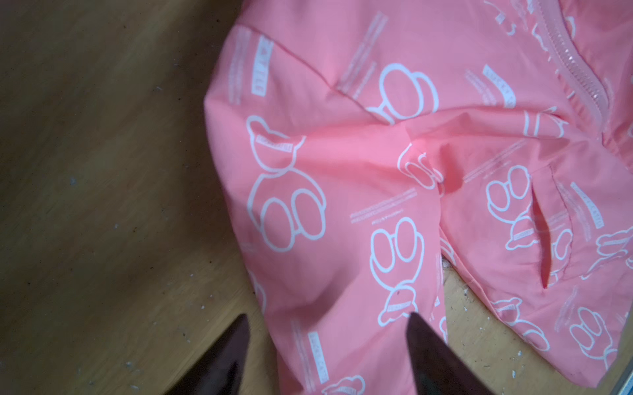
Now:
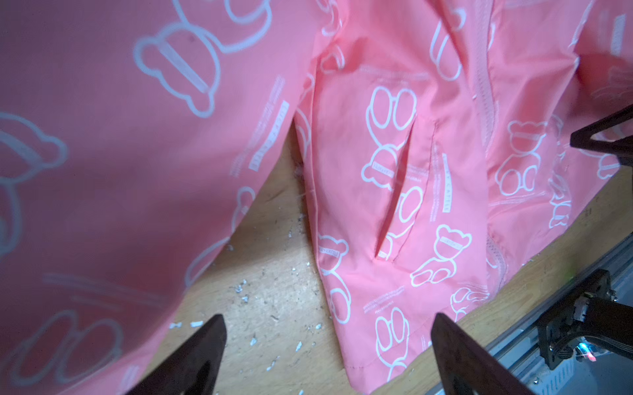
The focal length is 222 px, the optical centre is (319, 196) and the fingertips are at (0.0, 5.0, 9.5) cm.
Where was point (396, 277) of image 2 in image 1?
[568, 286]
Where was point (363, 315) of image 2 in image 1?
[558, 334]
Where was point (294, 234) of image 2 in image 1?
[468, 306]
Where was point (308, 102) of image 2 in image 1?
[438, 229]
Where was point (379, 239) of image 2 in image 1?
[544, 277]
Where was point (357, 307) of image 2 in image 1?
[550, 331]
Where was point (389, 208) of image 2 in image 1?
[543, 254]
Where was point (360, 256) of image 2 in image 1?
[534, 298]
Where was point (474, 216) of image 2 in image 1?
[629, 208]
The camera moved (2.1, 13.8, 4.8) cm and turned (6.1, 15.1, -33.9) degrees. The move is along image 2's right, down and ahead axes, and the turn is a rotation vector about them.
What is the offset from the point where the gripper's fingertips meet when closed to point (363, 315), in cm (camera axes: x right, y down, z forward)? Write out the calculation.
In image 1: (558, 334)
Lens distortion: small
Without the rotation = (558, 334) rotated by (-6.1, -15.1, 33.9) degrees = (370, 430)
Shift in y = 430 − 315 = 115 px
Pixels from centre = 430 − 196 = 234 px
Depth = (focal length × move down − pixels from centre × move ahead) ÷ shift = (222 × 13.8 − 234 × 4.8) ÷ 115 = (3063.6 − 1123.2) ÷ 115 = 1940.4 ÷ 115 = 16.9 cm
Right of the camera ≈ 3.4 cm
Down from the camera ≈ 8.5 cm
Offset = (right, down, depth) − fingertips = (3.4, 8.5, 16.9) − (0.0, 5.0, 9.5) = (3.4, 3.5, 7.4) cm
Between the fingers? no
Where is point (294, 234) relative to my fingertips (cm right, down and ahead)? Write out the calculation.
In image 1: (468, 306)
Lens distortion: small
Without the rotation = (468, 306) rotated by (-6.1, -15.1, 33.9) degrees = (318, 373)
Shift in y = 373 − 234 = 139 px
Pixels from centre = 373 − 196 = 177 px
Depth = (focal length × move down − pixels from centre × move ahead) ÷ shift = (222 × 13.8 − 177 × 4.8) ÷ 139 = (3063.6 − 849.6) ÷ 139 = 2214 ÷ 139 = 15.9 cm
Right of the camera = (x − centre x) × depth ÷ focal length = (294 − 319) × 15.9 ÷ 222 = -1.8 cm
Down from the camera = (y − centre y) × depth ÷ focal length = (234 − 196) × 15.9 ÷ 222 = 2.7 cm
Offset = (right, down, depth) − fingertips = (-1.8, 2.7, 15.9) − (0.0, 5.0, 9.5) = (-1.8, -2.3, 6.4) cm
Between the fingers? no
